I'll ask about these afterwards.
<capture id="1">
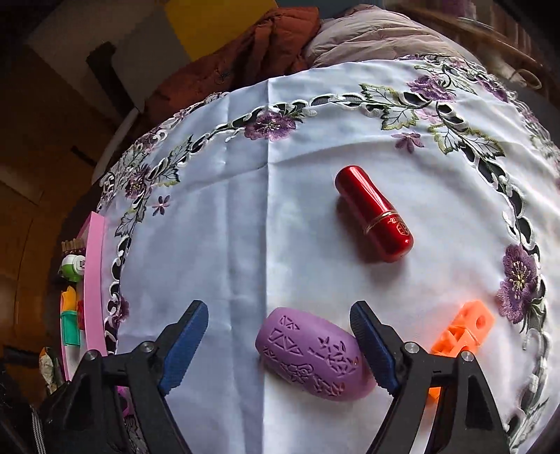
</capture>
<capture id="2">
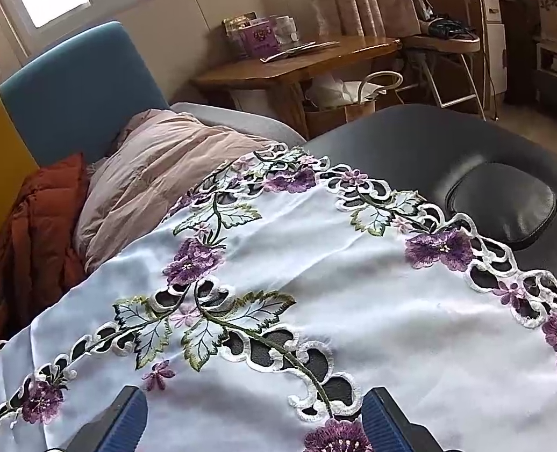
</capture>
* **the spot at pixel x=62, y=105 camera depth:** 68.2 centimetres
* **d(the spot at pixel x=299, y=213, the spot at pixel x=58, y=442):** 31.5 centimetres
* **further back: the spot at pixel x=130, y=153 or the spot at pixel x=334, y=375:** The spot at pixel x=130, y=153
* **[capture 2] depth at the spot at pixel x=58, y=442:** 18.8 centimetres
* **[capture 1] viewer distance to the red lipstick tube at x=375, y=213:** 12.2 centimetres
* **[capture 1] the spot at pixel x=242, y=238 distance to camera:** 17.1 centimetres
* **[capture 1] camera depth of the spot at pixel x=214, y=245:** 17.8 centimetres
